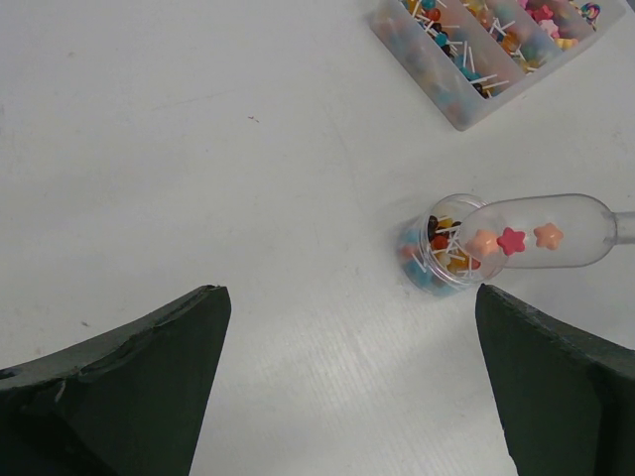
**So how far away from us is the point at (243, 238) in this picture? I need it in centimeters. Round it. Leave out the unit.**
40

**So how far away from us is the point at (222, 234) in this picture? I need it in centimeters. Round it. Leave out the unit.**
39

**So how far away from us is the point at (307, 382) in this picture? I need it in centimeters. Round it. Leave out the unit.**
36

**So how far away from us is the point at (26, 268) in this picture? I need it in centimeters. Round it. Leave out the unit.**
36

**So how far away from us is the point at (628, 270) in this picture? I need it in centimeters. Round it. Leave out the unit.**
45

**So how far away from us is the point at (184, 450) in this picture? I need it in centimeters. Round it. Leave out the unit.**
12

